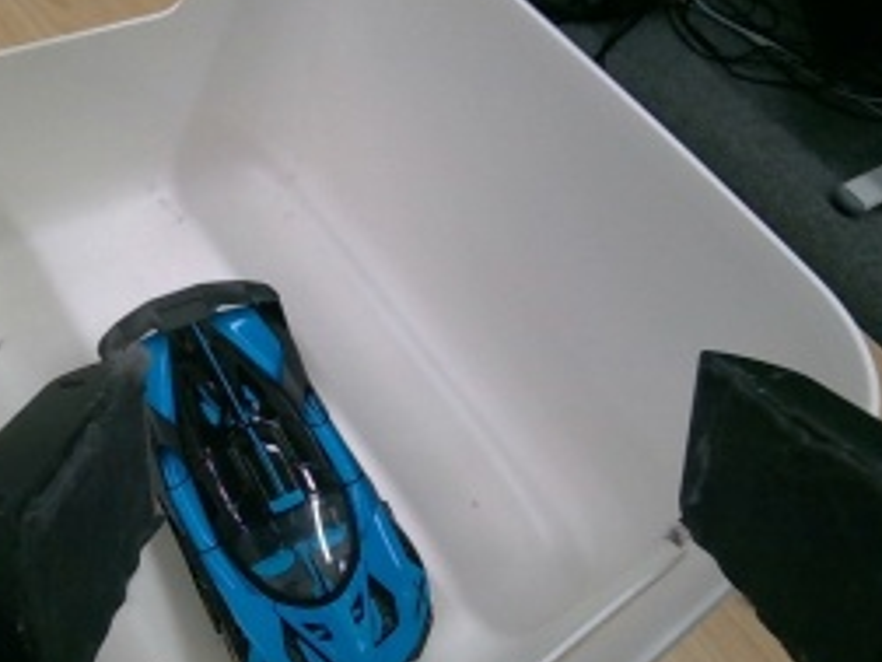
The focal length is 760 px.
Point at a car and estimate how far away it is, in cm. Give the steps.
Pixel: (295, 544)
Edge pixels: (179, 541), (359, 462)
Size in pixels = √((359 − 179)² + (541 − 462)²) = 197 px
True size ≈ 6.0 cm
Distance from the camera = focal length × true size ÷ size in pixels = 760 × 6.0 ÷ 197 = 23.1 cm
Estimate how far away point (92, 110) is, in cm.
29.8
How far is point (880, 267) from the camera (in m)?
1.466
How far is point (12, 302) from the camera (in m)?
0.306
